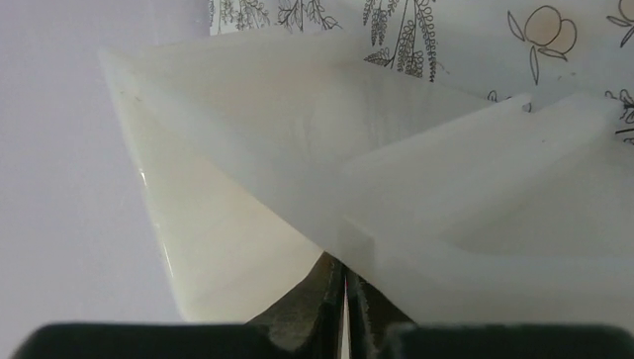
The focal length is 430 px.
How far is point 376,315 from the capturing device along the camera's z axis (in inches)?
3.20

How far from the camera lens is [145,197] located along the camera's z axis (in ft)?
0.543

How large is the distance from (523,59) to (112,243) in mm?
311

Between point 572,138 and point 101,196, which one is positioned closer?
point 572,138

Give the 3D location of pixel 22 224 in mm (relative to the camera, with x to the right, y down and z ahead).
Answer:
(-181, 28, 273)

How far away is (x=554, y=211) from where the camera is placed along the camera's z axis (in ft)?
0.308

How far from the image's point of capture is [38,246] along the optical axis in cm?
29.0

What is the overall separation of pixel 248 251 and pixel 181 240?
0.031 m

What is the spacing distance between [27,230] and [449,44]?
27.8cm

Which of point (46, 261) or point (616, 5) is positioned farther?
point (46, 261)

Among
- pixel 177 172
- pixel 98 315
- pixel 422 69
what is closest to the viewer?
pixel 422 69

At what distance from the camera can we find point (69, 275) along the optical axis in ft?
1.053

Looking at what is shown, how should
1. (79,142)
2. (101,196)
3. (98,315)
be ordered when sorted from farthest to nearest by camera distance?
(98,315)
(101,196)
(79,142)

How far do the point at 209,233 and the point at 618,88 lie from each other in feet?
0.495

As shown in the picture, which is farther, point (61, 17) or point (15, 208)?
point (15, 208)

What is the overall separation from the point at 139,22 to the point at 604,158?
234mm

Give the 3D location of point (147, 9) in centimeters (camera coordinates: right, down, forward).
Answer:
(-9.1, -9.2, 24.1)

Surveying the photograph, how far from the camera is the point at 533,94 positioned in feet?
0.360

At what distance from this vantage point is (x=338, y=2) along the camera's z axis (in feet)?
0.526

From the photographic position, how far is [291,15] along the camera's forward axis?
0.613 ft

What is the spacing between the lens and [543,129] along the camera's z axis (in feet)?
0.329

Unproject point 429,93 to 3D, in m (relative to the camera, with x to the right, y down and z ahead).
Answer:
(0.035, -0.027, 0.132)

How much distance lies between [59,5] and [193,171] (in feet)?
0.399
